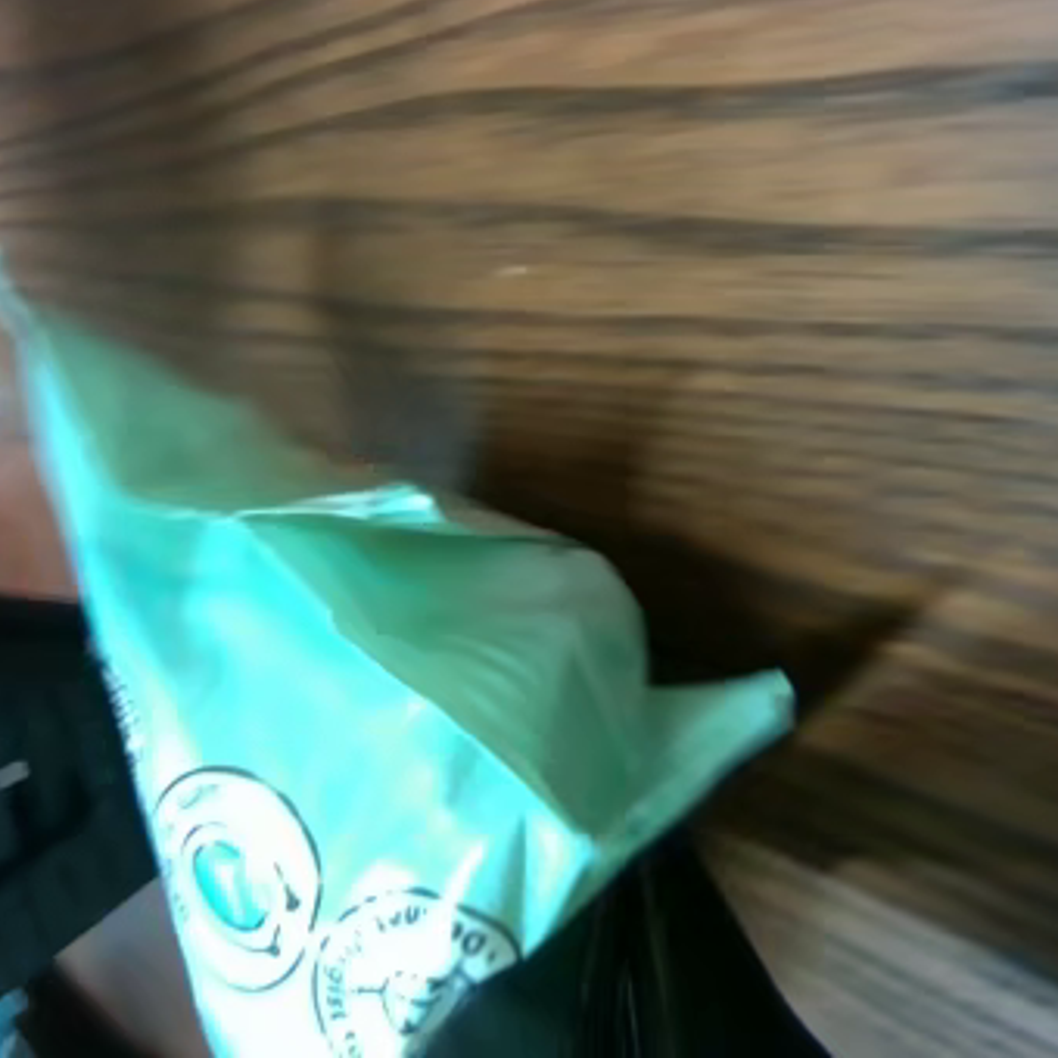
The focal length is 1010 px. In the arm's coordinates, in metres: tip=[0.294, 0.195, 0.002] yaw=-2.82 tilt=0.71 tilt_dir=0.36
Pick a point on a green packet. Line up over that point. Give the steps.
Green packet: at (415, 757)
Where the gripper would land: (693, 795)
Offset right in the picture ≈ -0.002 m
Offset up in the picture ≈ 0.025 m
Picture right, in the arm's axes = (cos(yaw), sin(yaw)) = (cos(-2.82), sin(-2.82)) = (-0.949, -0.316)
Picture up, in the arm's axes = (-sin(yaw), cos(yaw)) = (0.316, -0.949)
Move = offset right × picture right + offset up × picture up = -0.002 × (-0.949, -0.316) + 0.025 × (0.316, -0.949) = (0.010, -0.023) m
Target = tip + move = (0.294, 0.195) + (0.010, -0.023) = (0.304, 0.172) m
Distance to move = √(0.010² + (-0.023)²) = 0.025 m
Lined up before the move (within 0.02 m)? 0.025 ≥ 0.02, so no
